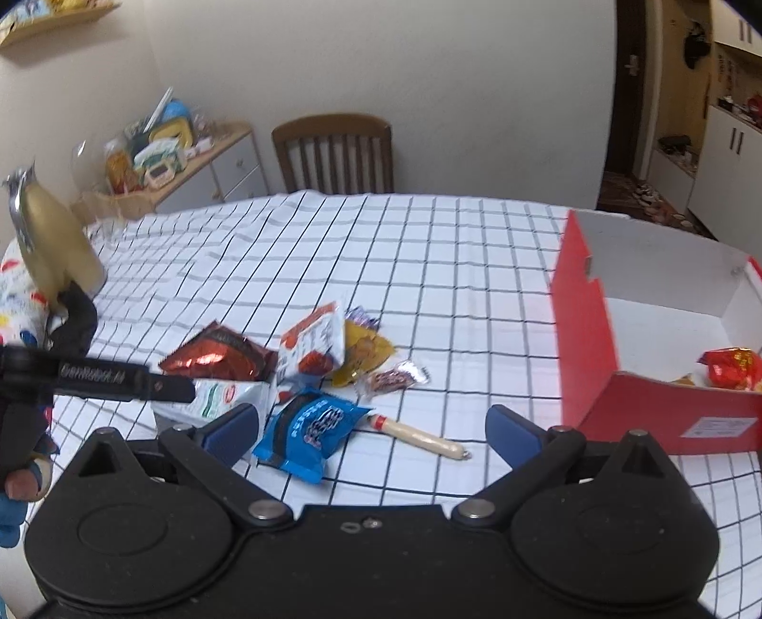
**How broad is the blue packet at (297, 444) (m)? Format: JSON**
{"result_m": 0.052}

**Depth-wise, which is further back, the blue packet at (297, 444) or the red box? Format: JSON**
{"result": "red box"}

